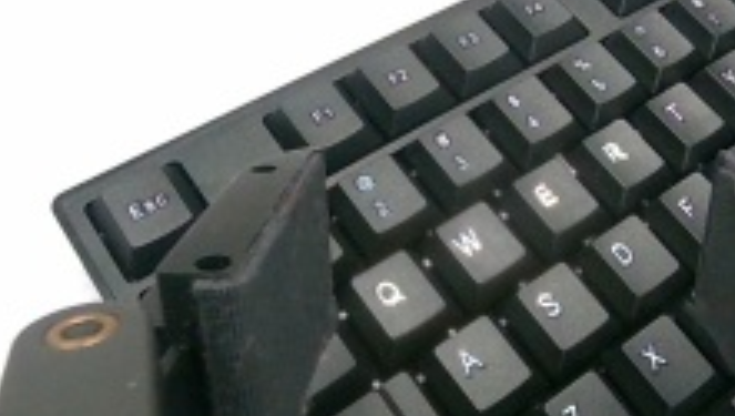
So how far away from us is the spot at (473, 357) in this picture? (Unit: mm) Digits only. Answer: 123
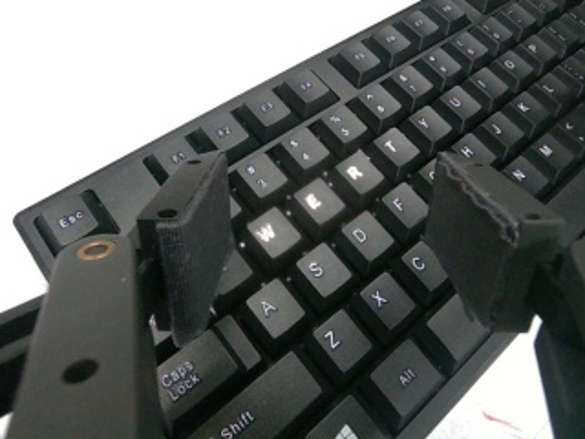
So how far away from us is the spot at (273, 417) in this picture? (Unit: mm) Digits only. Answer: 104
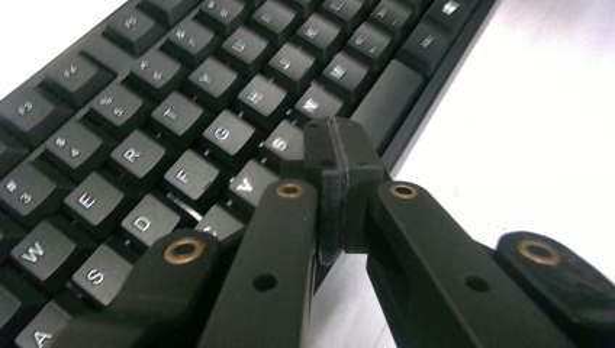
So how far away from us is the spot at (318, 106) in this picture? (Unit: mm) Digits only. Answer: 116
